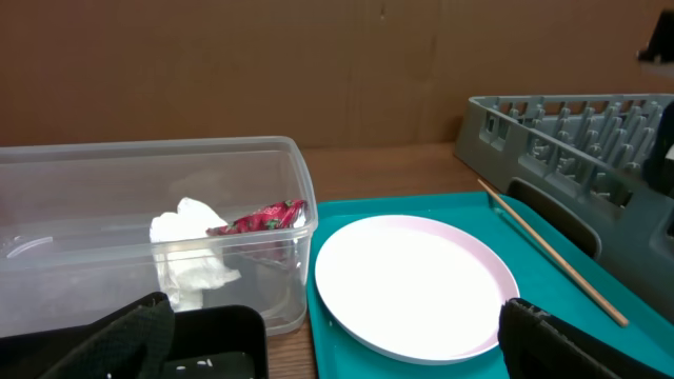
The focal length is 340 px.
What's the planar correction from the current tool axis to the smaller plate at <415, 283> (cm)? The sideways and vertical offset from the gripper's axis to the smaller plate at <415, 283> is 7.5 centimeters to the right and 15.5 centimeters down.
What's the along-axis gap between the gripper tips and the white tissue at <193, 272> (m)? Close to 0.118 meters.
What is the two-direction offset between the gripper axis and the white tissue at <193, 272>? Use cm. The alignment correction needed for the white tissue at <193, 272> in the gripper frame is 10.1 centimeters to the left and 8.4 centimeters down.
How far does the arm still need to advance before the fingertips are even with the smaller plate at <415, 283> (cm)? 18.8 centimeters more.
